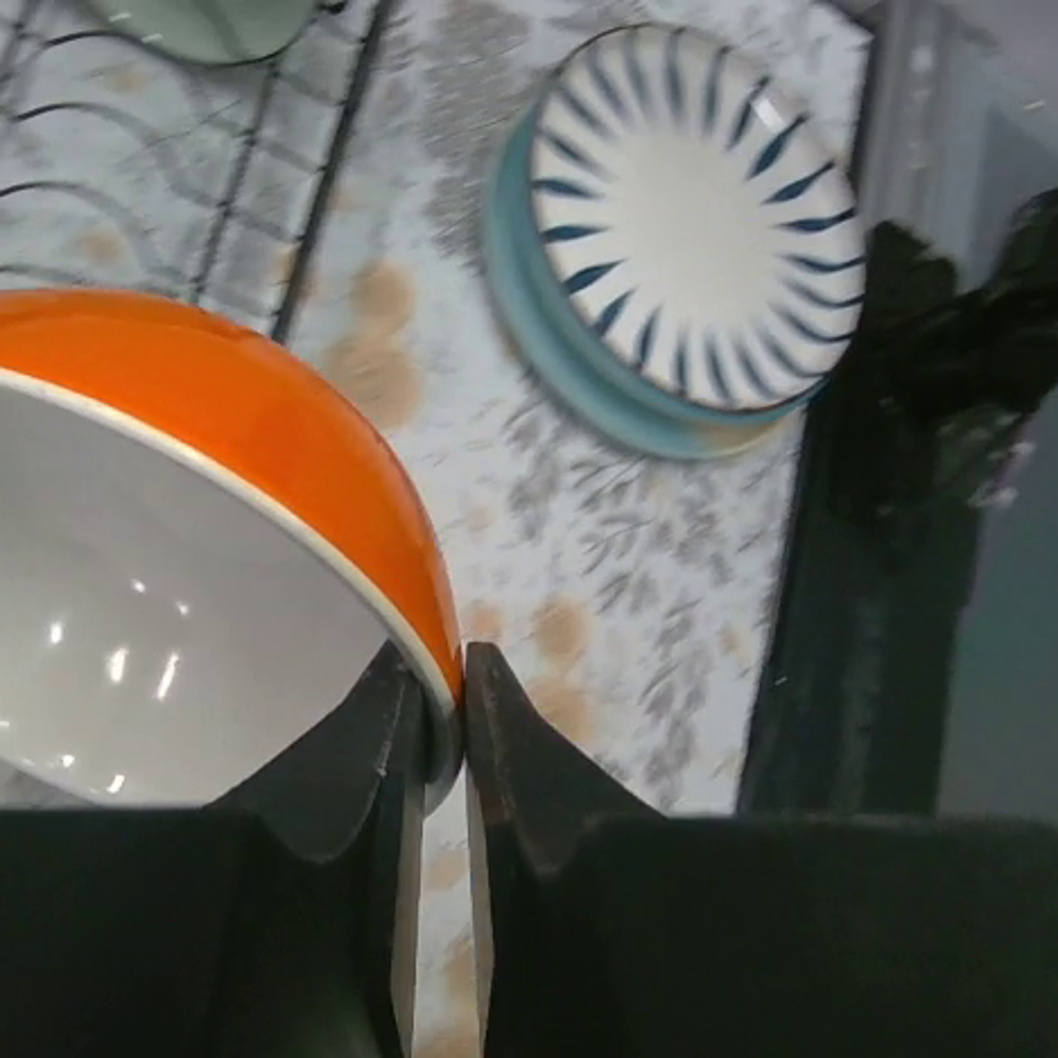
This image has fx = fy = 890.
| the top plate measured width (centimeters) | 20.3 |
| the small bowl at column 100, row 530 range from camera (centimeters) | 16.8 |
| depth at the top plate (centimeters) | 45.0 |
